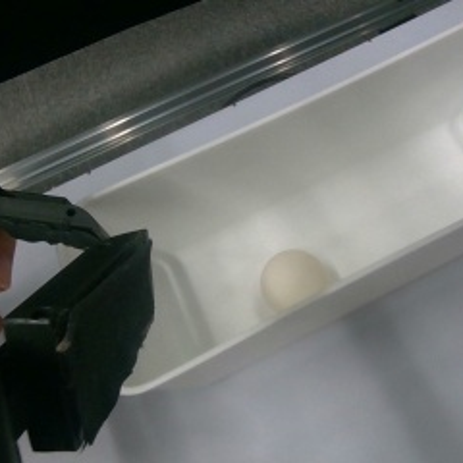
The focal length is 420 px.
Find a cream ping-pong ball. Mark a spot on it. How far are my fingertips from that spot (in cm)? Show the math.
Where the fingertips would meet: pixel (314, 255), depth ≈ 11.2 cm
Cream ping-pong ball: pixel (298, 276), depth ≈ 23.8 cm
Ahead = object depth − fingertip depth = 23.8 − 11.2 = 12.6 cm
Right of the fingertips ≈ 0.1 cm
Down from the fingertips ≈ 1.9 cm
Distance = √(ahead² + right² + down²) = √(12.6² + 0.1² + 1.9²) = 12.7 cm
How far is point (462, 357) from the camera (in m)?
0.249
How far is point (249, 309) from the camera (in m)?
0.275
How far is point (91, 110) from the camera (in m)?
1.266
